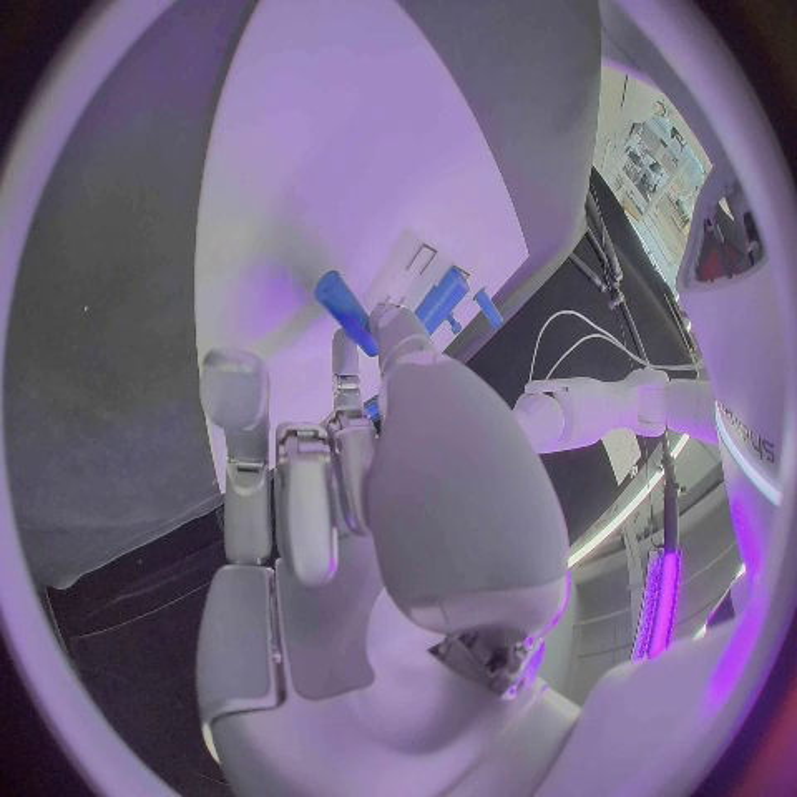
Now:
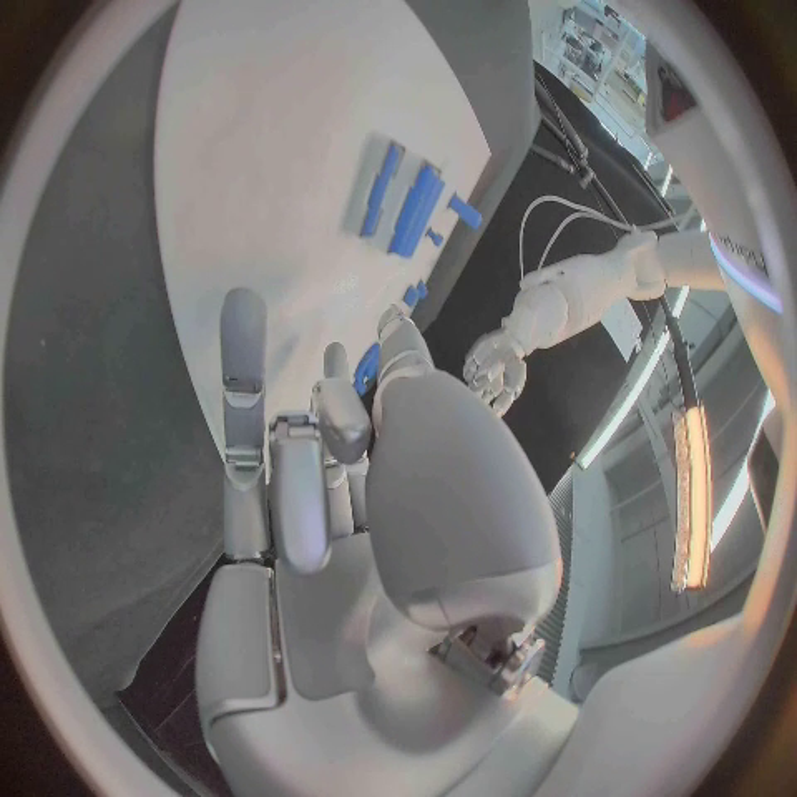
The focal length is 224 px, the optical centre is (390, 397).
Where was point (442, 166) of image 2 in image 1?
[470, 271]
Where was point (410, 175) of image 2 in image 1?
[437, 275]
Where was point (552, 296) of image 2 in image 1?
[551, 408]
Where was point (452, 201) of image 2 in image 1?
[478, 295]
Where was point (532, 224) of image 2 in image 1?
[549, 334]
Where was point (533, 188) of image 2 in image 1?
[561, 298]
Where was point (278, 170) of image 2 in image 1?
[316, 243]
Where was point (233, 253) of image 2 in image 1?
[262, 298]
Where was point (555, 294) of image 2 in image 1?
[554, 407]
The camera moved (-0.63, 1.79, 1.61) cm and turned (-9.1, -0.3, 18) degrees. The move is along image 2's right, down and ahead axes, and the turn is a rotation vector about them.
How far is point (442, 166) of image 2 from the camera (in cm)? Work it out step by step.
Same point in image 1: (470, 271)
Lens distortion: too large to triangulate
Depth ~ 16.8 cm
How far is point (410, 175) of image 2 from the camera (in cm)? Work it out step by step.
Same point in image 1: (437, 275)
Lens distortion: too large to triangulate
Depth ~ 12.2 cm
